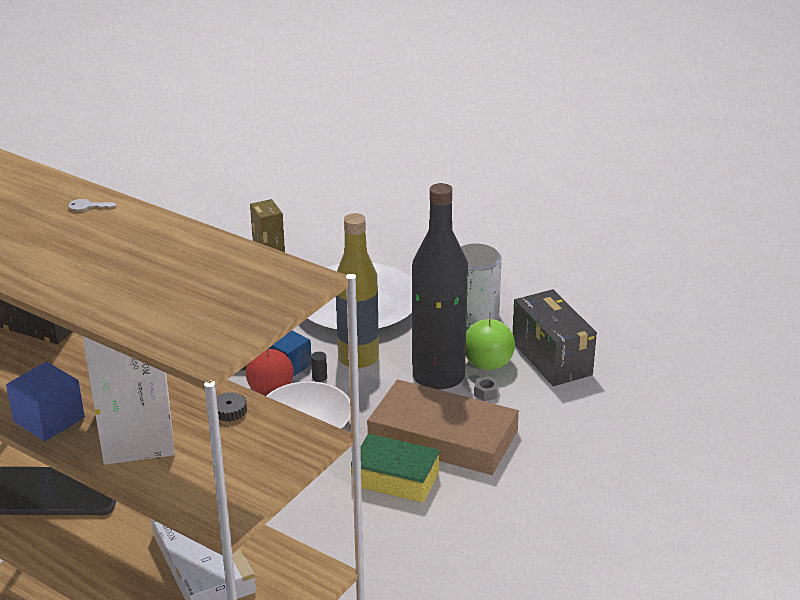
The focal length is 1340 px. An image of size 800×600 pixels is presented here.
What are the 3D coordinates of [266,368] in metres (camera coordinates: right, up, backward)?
(-0.184, -0.094, -1.841)

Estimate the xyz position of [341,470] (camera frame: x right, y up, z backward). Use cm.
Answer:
(-7.6, -22.2, -174.4)

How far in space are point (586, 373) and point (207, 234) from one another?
2.763 ft

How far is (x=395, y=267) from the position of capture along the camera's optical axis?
216.1 centimetres

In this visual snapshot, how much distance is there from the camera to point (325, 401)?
6.060 feet

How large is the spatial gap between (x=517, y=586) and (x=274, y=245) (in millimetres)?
649

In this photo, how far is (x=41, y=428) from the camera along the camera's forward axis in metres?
1.226

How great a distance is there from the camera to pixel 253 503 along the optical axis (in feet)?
3.819

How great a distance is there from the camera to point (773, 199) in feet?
7.687

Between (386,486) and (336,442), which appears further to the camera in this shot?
(386,486)

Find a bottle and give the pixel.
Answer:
[365,294]

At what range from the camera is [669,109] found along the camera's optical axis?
2651 millimetres

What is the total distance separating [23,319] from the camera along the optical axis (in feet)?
4.489

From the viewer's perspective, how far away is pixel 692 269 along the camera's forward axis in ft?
7.059

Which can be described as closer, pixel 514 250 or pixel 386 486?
pixel 386 486

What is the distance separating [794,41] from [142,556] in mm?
2110

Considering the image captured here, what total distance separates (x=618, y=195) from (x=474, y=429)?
756 millimetres

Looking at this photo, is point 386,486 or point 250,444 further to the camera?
point 386,486

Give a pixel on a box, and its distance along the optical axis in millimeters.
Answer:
(446, 425), 1762 millimeters
